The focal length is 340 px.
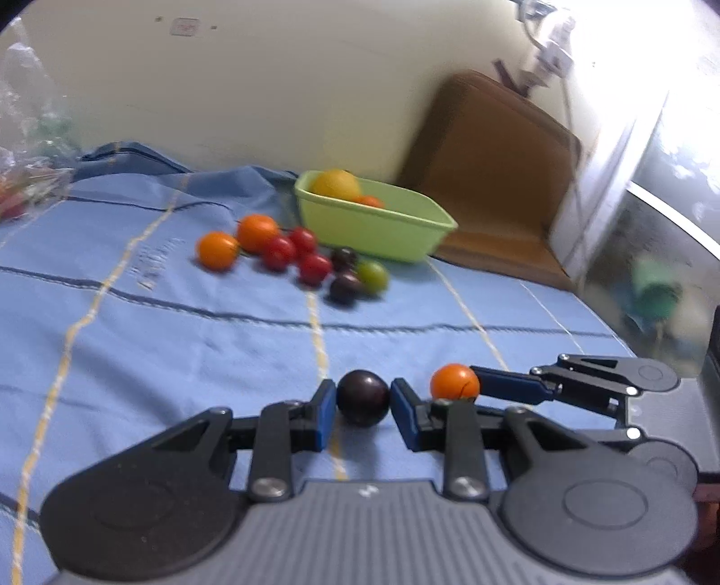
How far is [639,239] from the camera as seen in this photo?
1.627 ft

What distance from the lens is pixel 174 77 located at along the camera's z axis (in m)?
0.284

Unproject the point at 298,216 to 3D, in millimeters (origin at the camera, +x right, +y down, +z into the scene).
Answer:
(-84, -111, 385)

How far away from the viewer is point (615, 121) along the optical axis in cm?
46.6

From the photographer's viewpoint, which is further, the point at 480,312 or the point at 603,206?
the point at 603,206

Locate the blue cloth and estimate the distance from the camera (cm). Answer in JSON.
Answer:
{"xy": [179, 324], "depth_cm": 18.4}

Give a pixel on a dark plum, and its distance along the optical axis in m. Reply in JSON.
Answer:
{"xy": [363, 397], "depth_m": 0.142}

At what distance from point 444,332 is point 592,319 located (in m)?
0.336

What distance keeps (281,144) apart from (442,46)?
0.875 feet

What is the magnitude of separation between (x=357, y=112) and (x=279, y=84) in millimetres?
112

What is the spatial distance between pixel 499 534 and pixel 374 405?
0.321ft

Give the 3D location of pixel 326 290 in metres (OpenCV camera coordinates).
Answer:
(-0.034, -0.015, 0.269)

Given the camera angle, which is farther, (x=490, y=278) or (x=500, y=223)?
(x=500, y=223)

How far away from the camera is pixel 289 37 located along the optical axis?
0.983 ft

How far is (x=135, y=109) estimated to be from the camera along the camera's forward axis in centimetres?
28.8

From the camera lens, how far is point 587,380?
15.7cm

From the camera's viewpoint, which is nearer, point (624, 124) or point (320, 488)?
point (320, 488)

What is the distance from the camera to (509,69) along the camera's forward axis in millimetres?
390

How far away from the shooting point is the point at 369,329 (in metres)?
0.245
